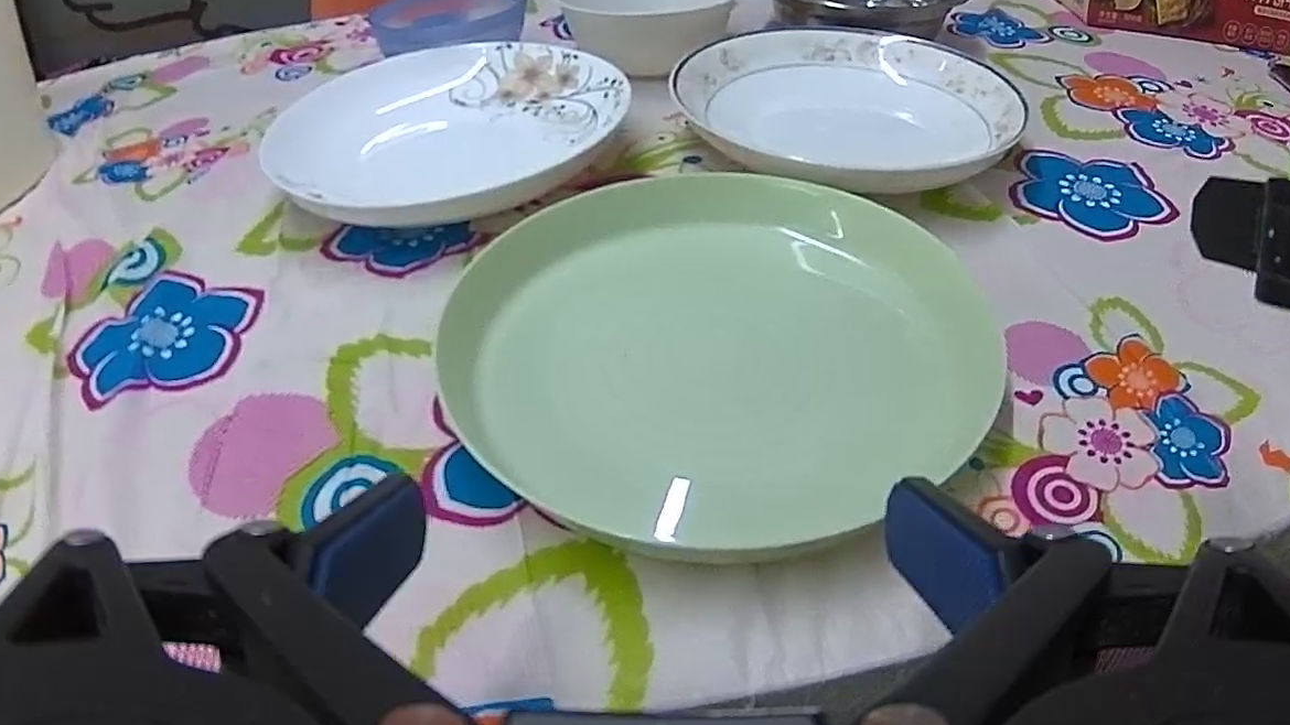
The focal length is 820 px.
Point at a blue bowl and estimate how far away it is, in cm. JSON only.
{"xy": [468, 24], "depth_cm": 44.9}
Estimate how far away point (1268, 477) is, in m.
0.217
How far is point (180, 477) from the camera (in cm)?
23.0
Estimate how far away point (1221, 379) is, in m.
0.257
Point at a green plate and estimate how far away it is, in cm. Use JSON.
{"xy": [700, 368], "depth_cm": 27.3}
